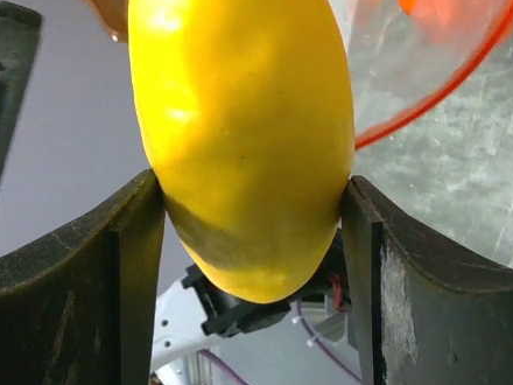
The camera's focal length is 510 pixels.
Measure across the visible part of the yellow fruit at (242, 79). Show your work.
Actual span ≈ 4.9 cm
Edges: (137, 115), (345, 46)
Span in pixels = √((345 - 137)² + (115 - 46)²) = 219 px
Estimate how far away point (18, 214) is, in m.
0.64
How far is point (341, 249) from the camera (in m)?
0.52
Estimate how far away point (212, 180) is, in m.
0.11
